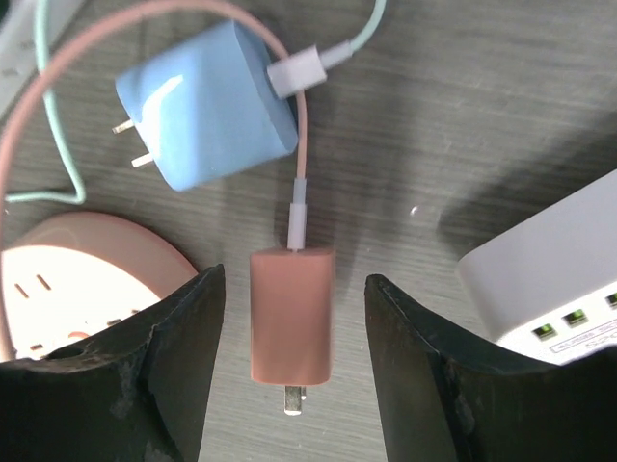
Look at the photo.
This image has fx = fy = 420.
> which one closer to camera, pixel <521, 323> or pixel <361, 231>?
pixel <521, 323>
> For this image, determine the depth of the pink plug at <291, 313>. Use meters. Digits only.
0.135
> Which is farther from the spot the photo was taken from, pixel <578, 159> or the white charger at <596, 269>?
pixel <578, 159>
